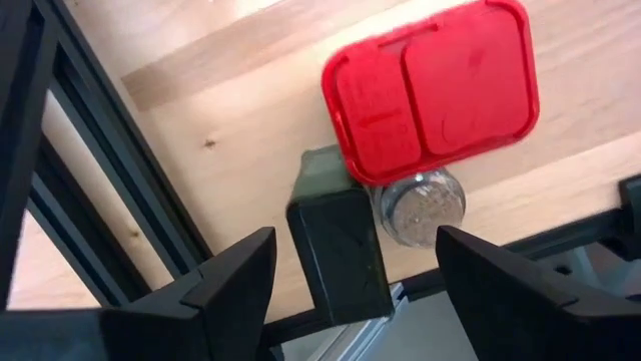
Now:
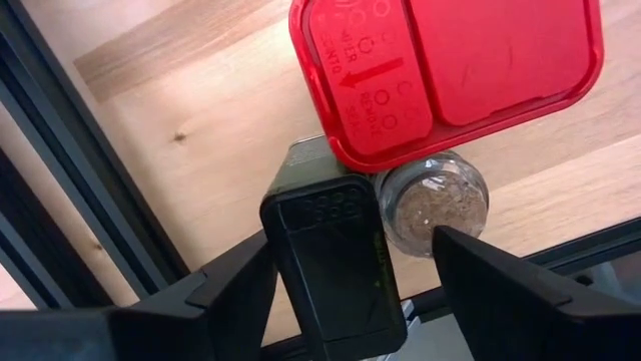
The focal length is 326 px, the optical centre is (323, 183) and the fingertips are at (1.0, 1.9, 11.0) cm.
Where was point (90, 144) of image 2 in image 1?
[135, 148]
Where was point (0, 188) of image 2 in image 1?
[55, 182]
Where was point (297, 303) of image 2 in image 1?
[312, 282]
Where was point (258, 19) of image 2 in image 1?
[281, 48]
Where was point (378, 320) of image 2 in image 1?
[370, 293]
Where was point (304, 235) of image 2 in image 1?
[318, 231]
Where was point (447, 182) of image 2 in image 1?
[433, 190]
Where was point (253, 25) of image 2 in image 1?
[276, 53]
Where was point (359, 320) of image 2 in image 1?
[356, 294]
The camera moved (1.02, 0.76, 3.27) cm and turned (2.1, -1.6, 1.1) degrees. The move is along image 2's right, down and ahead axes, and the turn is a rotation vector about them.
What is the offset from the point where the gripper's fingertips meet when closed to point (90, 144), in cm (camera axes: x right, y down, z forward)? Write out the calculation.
Match in image 1: (135, 148)
Lens distortion: small
With the camera's turn undone = (135, 148) rotated by (-2.1, 1.6, -1.1) degrees = (147, 164)
Disparity in x = 147 − 90 = 57 px
Pixels from centre = 147 − 323 = -176 px
Depth = (focal length × move right − pixels from centre × move ahead) ÷ disparity = (326 × 1.02 − (-176) × 3.27) ÷ 57 = (332.52 − (-575.52)) ÷ 57 = 908.04 ÷ 57 = 15.9 cm
Right of the camera = (x − centre x) × depth ÷ focal length = (90 − 323) × 15.9 ÷ 326 = -11.4 cm
Down from the camera = (y − centre y) × depth ÷ focal length = (144 − 183) × 15.9 ÷ 326 = -1.9 cm
Offset = (right, down, depth) − fingertips = (-11.4, -1.9, 15.9) − (1.0, 1.9, 11.0) = (-12.4, -3.8, 4.9) cm
Would the fingertips close on that exact spot? no
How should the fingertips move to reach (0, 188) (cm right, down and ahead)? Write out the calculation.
Match in image 1: (55, 182)
Lens distortion: small
With the camera's turn undone = (55, 182) rotated by (-2.1, 1.6, -1.1) degrees = (70, 199)
Disparity in x = 70 − 0 = 70 px
Pixels from centre = 70 − 323 = -253 px
Depth = (focal length × move right − pixels from centre × move ahead) ÷ disparity = (326 × 1.02 − (-253) × 3.27) ÷ 70 = (332.52 − (-827.31)) ÷ 70 = 1159.83 ÷ 70 = 16.6 cm
Right of the camera ≈ -16.7 cm
Down from the camera ≈ 0.2 cm
Offset = (right, down, depth) − fingertips = (-16.7, 0.2, 16.6) − (1.0, 1.9, 11.0) = (-17.7, -1.7, 5.6) cm
Would the fingertips close on that exact spot? no
